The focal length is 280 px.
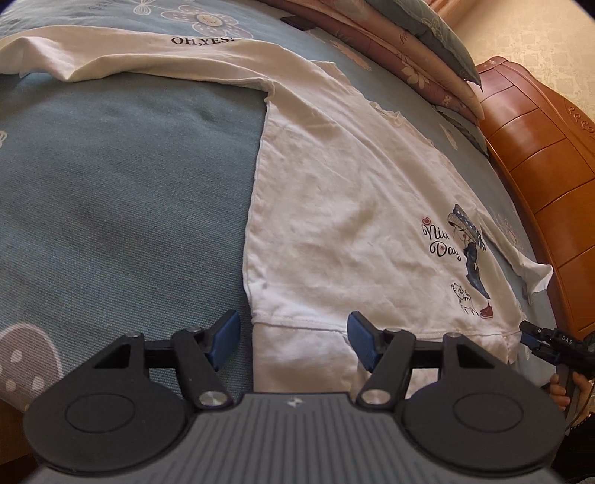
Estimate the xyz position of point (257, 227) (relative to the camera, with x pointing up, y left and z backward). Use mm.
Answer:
(16, 27, -196)

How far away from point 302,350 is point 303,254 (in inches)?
2.90

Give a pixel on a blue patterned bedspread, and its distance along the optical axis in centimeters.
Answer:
[111,194], 15.2 centimeters

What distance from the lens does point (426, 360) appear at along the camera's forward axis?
8.9 cm

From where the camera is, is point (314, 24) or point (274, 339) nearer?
point (274, 339)

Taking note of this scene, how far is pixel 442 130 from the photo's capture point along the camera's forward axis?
73.8 cm

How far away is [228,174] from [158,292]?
108 mm

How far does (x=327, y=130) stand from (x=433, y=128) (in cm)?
56.1

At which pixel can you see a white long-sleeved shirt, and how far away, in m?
(334, 208), 0.247 m

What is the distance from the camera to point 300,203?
9.01 inches

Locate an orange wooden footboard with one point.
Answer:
(539, 178)

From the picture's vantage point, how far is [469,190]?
0.516 metres

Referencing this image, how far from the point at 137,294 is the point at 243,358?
7.2cm

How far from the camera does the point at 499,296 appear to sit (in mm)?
348

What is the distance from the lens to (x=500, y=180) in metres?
0.997

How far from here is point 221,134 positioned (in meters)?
0.227

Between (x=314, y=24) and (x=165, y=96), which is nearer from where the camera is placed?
(x=165, y=96)

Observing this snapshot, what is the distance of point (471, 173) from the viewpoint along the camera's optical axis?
26.77 inches

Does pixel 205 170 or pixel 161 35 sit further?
pixel 161 35

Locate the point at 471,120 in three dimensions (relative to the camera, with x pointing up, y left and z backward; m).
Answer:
(0.618, -0.844, -1.014)
